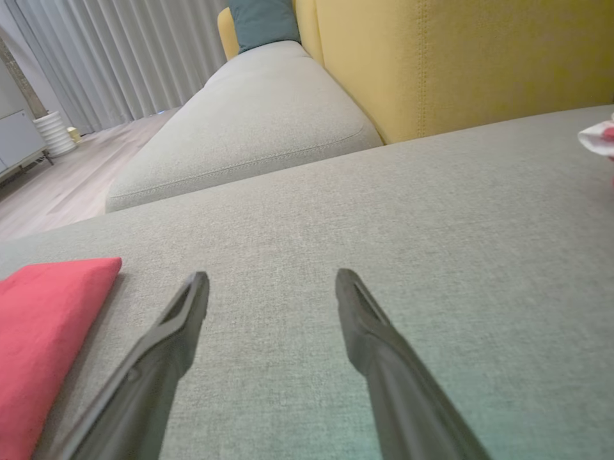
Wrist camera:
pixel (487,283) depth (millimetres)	180
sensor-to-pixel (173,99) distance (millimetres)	3373
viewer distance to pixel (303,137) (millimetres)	570
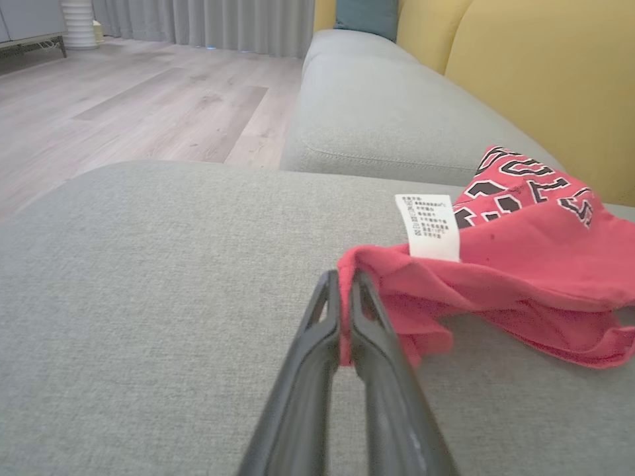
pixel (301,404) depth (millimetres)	60
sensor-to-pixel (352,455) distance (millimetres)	144
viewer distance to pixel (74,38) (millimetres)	2557
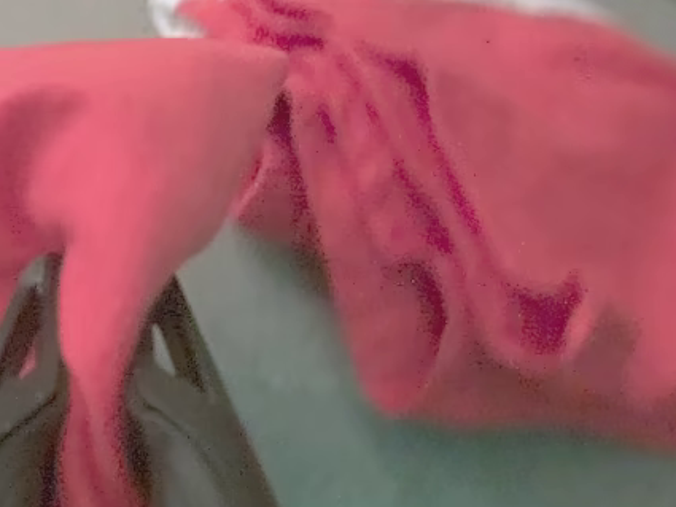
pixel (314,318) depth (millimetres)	211
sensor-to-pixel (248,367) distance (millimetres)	196
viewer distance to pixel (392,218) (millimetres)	173
